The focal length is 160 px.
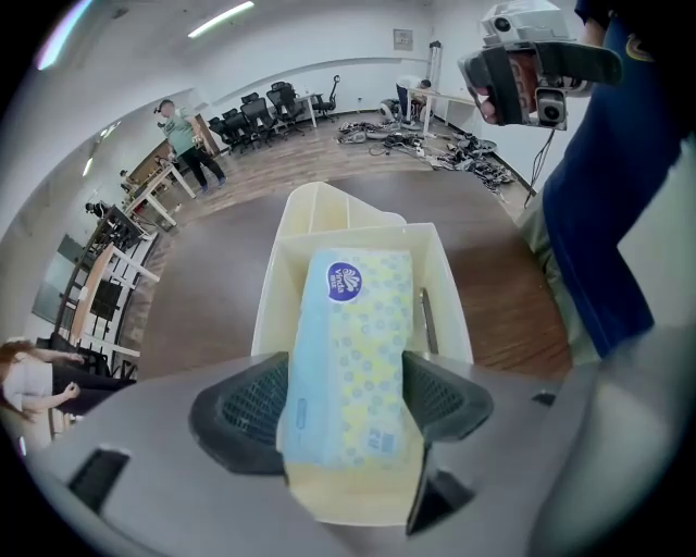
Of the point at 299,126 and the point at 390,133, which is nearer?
the point at 390,133

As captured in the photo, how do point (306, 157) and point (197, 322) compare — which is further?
point (306, 157)

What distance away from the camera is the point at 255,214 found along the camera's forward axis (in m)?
0.316

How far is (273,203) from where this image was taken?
323mm

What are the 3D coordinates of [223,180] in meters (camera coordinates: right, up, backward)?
(-2.156, 1.640, -2.208)

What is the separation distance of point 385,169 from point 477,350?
6.727 ft

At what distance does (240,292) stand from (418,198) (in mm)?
340

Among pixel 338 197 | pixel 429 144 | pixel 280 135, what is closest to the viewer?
pixel 338 197

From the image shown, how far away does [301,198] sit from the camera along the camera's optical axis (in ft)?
0.492

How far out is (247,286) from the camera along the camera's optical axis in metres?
0.229

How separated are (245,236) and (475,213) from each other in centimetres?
43.2

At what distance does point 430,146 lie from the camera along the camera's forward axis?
6.274ft

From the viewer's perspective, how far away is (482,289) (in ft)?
0.591

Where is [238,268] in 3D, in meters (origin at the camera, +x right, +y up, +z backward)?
(-0.187, 0.011, -0.251)

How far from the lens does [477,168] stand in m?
1.466

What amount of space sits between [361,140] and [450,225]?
9.130ft

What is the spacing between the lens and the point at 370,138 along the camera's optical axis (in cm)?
220.2
